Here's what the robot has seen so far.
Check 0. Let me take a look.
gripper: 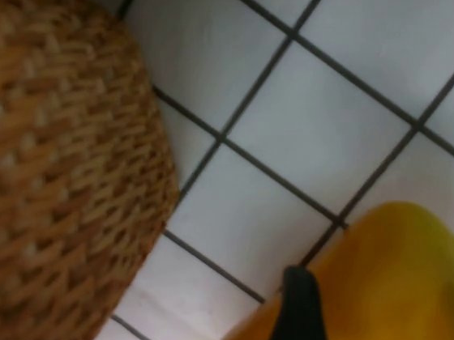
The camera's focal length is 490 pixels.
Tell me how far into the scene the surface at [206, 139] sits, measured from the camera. 17.4 cm
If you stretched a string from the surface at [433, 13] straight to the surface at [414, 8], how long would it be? 0.6 cm
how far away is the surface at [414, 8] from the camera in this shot 15.7 cm
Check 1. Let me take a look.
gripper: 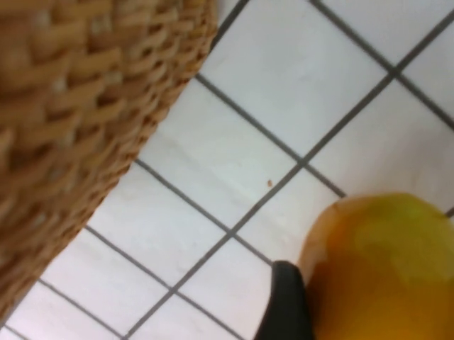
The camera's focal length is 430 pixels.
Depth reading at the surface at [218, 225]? 17.6 cm
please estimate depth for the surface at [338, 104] 14.7 cm
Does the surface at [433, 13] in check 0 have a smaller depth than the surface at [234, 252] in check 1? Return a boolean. True
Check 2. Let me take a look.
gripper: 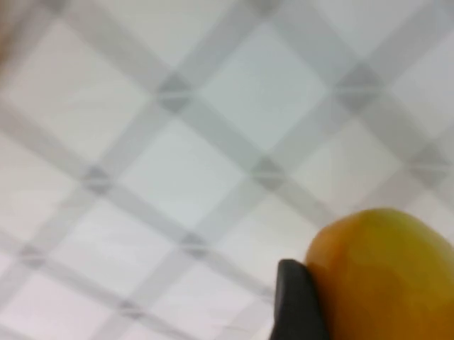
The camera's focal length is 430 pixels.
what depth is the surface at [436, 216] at 17.2 cm
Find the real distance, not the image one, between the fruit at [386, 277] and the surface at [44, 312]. 14.8 cm
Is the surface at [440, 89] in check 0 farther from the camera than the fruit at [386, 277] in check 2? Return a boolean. True
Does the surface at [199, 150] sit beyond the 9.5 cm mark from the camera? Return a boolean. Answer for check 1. True
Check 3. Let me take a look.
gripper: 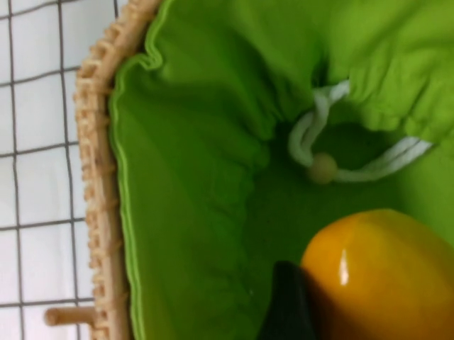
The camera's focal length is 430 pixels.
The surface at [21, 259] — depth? 27.9 cm
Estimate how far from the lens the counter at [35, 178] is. 28.1 cm
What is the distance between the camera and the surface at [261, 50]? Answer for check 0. 16.5 cm
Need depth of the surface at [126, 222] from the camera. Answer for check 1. 18.2 cm
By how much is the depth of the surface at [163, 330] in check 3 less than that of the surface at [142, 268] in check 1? 6.2 cm
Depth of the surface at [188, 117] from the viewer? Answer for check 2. 15.0 cm
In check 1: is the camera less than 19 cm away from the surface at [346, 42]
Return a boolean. True
